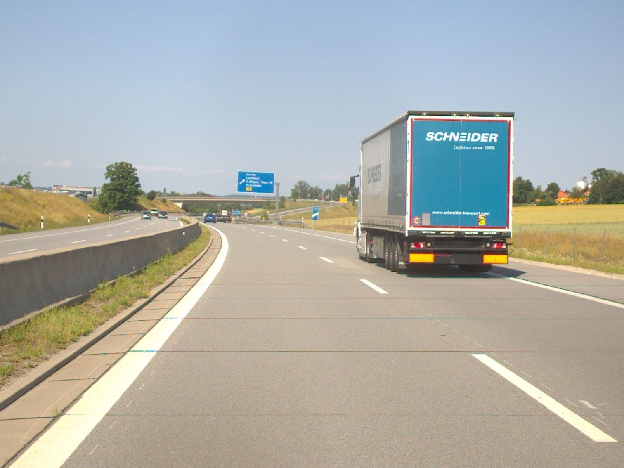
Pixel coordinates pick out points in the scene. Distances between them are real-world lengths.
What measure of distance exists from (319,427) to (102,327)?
841cm

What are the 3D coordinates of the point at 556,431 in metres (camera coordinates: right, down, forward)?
(1.72, 1.38, 9.99)

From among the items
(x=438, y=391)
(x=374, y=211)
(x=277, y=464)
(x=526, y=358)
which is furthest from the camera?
(x=374, y=211)

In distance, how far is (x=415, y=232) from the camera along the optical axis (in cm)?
3273

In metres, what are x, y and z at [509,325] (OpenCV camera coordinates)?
(2.69, 1.24, 19.30)

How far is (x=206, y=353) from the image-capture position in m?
15.3

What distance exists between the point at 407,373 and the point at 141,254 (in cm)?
1970

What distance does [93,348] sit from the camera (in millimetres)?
16164

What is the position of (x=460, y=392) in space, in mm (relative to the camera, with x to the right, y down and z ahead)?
(1276, 1352, 12184)

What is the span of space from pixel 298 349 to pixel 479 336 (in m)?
2.87

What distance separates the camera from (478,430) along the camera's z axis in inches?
393

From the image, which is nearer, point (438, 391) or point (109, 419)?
point (109, 419)

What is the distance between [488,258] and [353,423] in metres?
22.8

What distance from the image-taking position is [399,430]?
395 inches

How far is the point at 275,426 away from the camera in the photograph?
10207 millimetres

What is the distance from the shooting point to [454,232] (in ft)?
107

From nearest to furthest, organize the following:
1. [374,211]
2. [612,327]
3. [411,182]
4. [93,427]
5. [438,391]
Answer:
1. [93,427]
2. [438,391]
3. [612,327]
4. [411,182]
5. [374,211]

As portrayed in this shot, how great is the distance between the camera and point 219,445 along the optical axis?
9316 millimetres

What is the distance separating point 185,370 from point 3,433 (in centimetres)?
376

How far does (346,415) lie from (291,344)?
577 centimetres

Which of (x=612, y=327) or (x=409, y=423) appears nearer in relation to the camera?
(x=409, y=423)

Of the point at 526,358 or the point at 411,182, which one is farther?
the point at 411,182

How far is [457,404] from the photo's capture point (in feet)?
37.3
